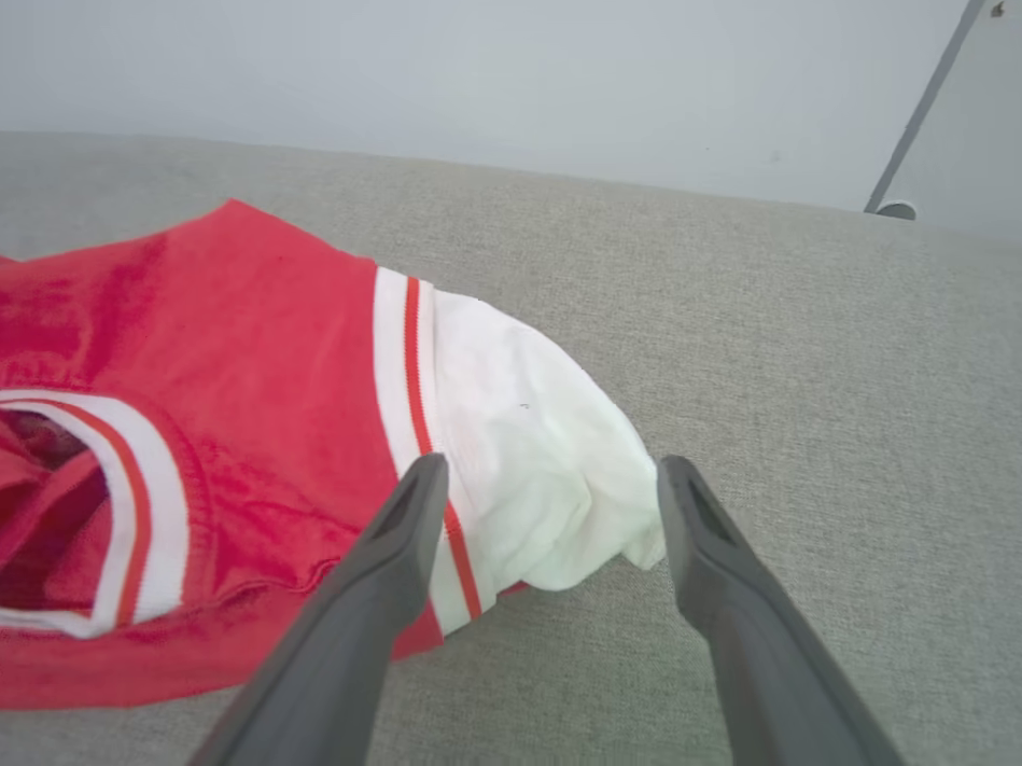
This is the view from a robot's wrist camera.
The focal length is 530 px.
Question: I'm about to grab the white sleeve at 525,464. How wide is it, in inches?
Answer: ~2.0 inches

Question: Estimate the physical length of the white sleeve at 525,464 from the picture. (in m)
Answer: ~0.081 metres

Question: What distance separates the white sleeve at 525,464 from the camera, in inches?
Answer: ~5.5 inches

